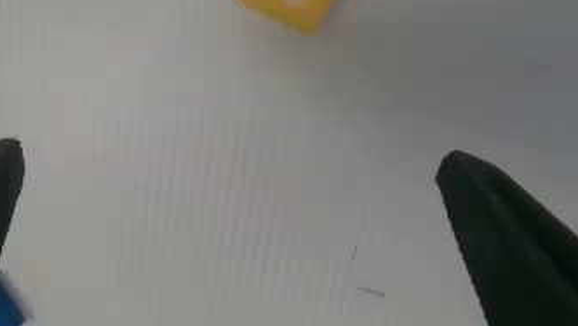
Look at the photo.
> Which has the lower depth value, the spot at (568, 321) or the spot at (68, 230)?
the spot at (568, 321)
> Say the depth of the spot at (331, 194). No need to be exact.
22 cm
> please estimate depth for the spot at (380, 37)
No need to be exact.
20 cm
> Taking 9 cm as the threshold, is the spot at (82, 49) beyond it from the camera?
yes
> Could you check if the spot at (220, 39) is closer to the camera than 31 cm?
yes
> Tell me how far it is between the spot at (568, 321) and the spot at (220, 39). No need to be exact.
15 cm
